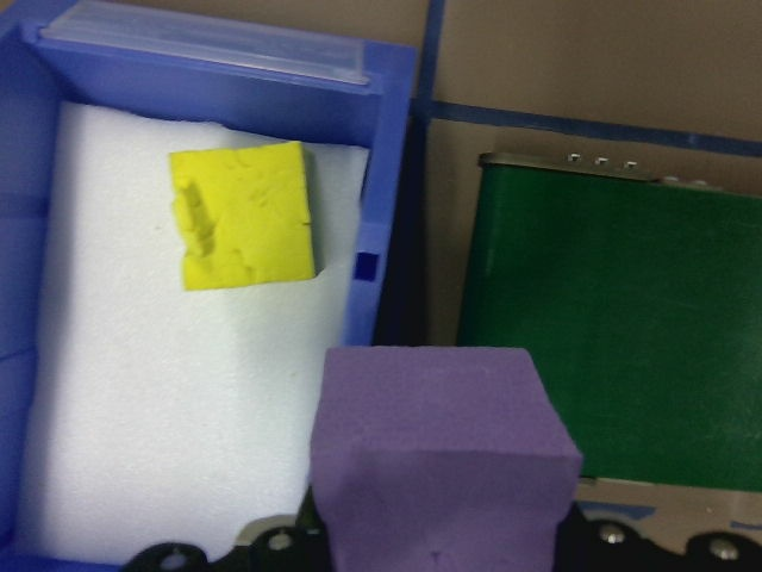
To move the yellow block at pixel x=242, y=209 off the picture by the shortest route, should it be slid right or left? left
If this photo were placed immediately to the right of another photo, would the yellow block at pixel x=242, y=209 be closer to the join than to this photo's outer edge? yes
If the yellow block at pixel x=242, y=209 and the purple block at pixel x=448, y=461 were lined up directly in front of the lens without changing how far each is from it, which would be at least partly hidden, the yellow block at pixel x=242, y=209 or the purple block at pixel x=448, y=461? the yellow block
Which of the purple block at pixel x=448, y=461 or the yellow block at pixel x=242, y=209 sits with a smaller gap to the image's lower border? the purple block
